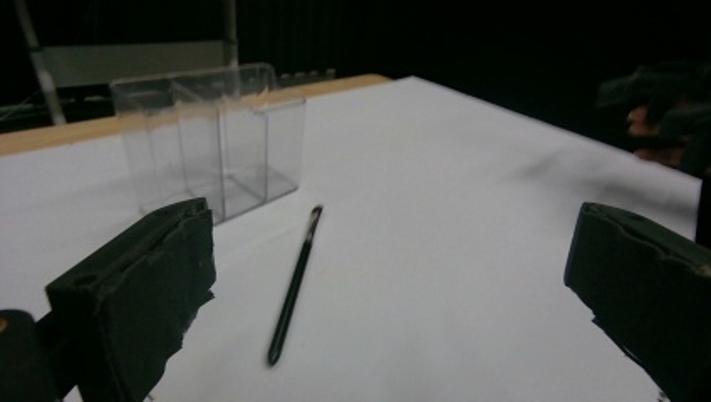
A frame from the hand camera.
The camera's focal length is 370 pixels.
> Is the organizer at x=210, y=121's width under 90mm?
no
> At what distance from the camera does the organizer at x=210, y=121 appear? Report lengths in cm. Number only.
24
